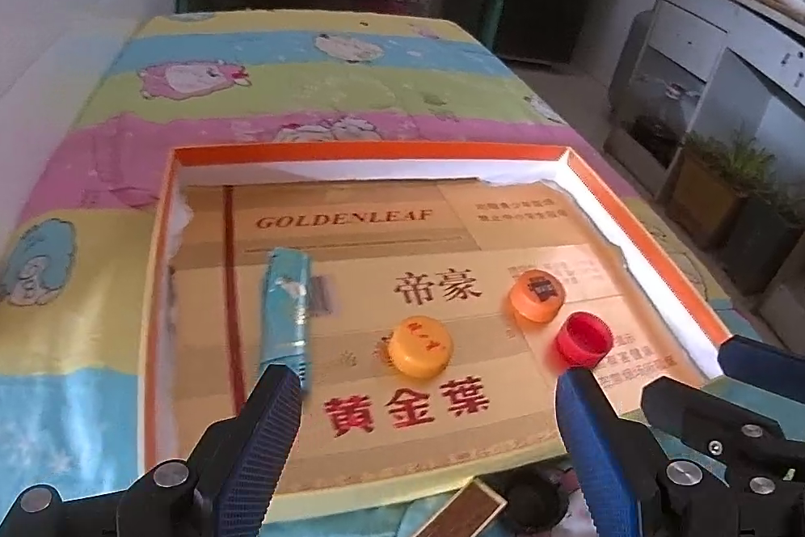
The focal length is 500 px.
Counting pixel columns from the left edge, does the yellow cap @ [421, 348] sit in a lower-numbered column than the red cap @ [583, 340]?
yes

Camera's view: is leftward or rightward the way to push the yellow cap @ [421, 348] so it ends up touching the red cap @ [583, 340]?
rightward

Suppose the image is cut down the middle and the two halves trade places. Would the orange cap @ [537, 297] then sit in the right-hand half?
no

